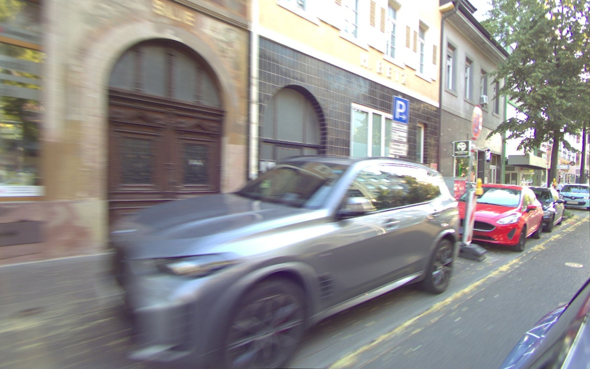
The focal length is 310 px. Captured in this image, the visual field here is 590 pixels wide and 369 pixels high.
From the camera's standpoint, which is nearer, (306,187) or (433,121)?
(306,187)

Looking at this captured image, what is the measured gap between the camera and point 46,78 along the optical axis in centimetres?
449

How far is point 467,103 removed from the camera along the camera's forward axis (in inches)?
618

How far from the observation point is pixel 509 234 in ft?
22.0

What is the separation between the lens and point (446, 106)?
45.4 ft

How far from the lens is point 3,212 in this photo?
4249 mm

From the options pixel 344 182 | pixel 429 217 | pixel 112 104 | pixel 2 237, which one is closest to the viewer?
pixel 344 182

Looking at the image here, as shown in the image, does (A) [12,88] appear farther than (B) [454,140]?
No

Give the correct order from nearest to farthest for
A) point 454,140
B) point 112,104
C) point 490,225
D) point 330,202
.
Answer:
point 330,202, point 112,104, point 490,225, point 454,140

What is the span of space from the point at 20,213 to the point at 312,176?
4.26 metres

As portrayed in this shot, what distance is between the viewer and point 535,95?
12.6 meters

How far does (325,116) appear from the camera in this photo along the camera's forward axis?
8.61m

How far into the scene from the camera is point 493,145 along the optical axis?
60.2 feet

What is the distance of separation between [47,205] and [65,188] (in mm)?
326

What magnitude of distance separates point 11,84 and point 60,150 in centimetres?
108

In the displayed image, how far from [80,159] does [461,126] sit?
52.0 feet

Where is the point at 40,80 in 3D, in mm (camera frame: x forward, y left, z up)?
(4638, 3817, 1469)

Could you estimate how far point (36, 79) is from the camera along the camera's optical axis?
15.2ft

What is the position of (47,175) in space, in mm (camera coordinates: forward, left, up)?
(4593, 3666, 79)

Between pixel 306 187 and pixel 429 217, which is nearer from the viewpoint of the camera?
pixel 429 217

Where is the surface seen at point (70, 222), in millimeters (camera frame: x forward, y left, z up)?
(4789, 3456, -628)

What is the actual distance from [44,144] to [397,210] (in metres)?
5.08

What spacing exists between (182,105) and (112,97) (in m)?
1.21
